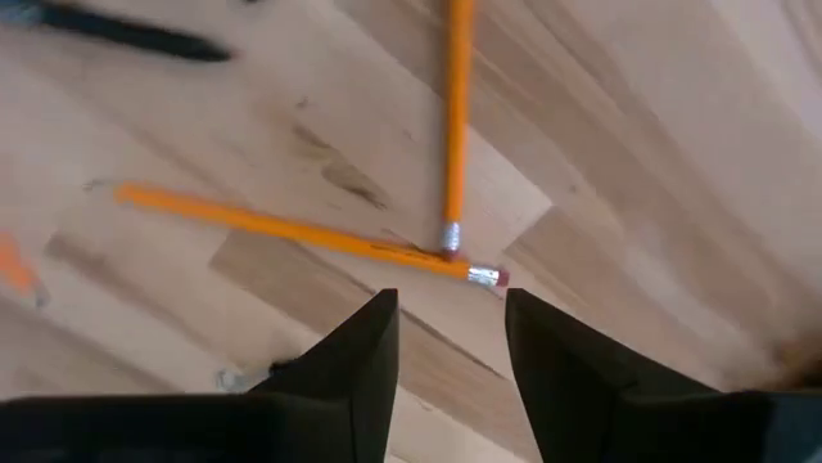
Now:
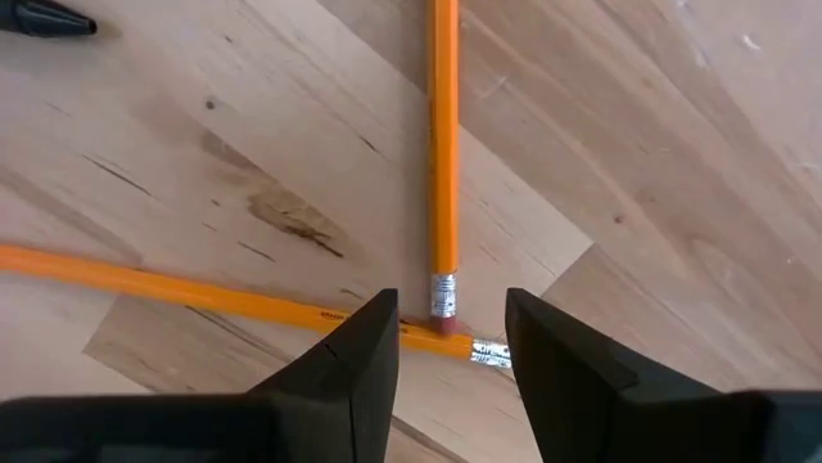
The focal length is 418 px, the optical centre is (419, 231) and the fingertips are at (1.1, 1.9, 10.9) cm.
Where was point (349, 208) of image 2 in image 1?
[390, 176]
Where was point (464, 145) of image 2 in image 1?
[469, 137]
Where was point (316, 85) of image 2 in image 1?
[375, 94]
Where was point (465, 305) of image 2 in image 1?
[465, 242]
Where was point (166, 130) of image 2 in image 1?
[270, 121]
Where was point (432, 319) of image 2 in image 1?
[442, 251]
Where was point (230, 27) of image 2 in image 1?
[318, 58]
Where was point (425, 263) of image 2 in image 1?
[440, 213]
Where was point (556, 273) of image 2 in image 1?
[529, 223]
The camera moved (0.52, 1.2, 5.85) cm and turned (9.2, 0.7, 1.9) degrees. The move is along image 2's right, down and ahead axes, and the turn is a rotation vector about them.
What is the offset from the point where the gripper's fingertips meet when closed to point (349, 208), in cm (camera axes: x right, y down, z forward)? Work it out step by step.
In image 1: (390, 176)
Lens distortion: small
With the camera's turn undone = (390, 176) rotated by (-9.2, -0.7, -1.9) degrees = (384, 244)
Shift in y = 244 - 208 = 36 px
Pixels from centre = 244 - 231 = 13 px
Depth = (focal length * move down - pixels from centre * move ahead) / shift = (418 * 1.2 - 13 * 5.85) / 36 = (501.6 - 76.05) / 36 = 425.55 / 36 = 11.8 cm
Right of the camera = (x - centre x) * depth / focal length = (349 - 419) * 11.8 / 418 = -2.0 cm
Down from the camera = (y - centre y) * depth / focal length = (208 - 231) * 11.8 / 418 = -0.6 cm
From the fingertips = (right, down, depth) - fingertips = (-2.0, -0.6, 11.8) - (1.1, 1.9, 10.9) = (-3.1, -2.5, 0.9) cm
If I closed now, would that point be between the fingertips? no
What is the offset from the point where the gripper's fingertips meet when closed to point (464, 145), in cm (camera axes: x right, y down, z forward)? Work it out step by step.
In image 1: (469, 137)
Lens distortion: small
With the camera's turn undone = (469, 137) rotated by (-9.2, -0.7, -1.9) degrees = (461, 204)
Shift in y = 204 - 145 = 59 px
Pixels from centre = 204 - 231 = -27 px
Depth = (focal length * move down - pixels from centre * move ahead) / shift = (418 * 1.2 - (-27) * 5.85) / 59 = (501.6 - (-157.95)) / 59 = 659.55 / 59 = 11.2 cm
Right of the camera = (x - centre x) * depth / focal length = (464 - 419) * 11.2 / 418 = 1.2 cm
Down from the camera = (y - centre y) * depth / focal length = (145 - 231) * 11.2 / 418 = -2.3 cm
From the fingertips = (right, down, depth) - fingertips = (1.2, -2.3, 11.2) - (1.1, 1.9, 10.9) = (0.1, -4.2, 0.3) cm
If I closed now, would that point be between the fingertips? no
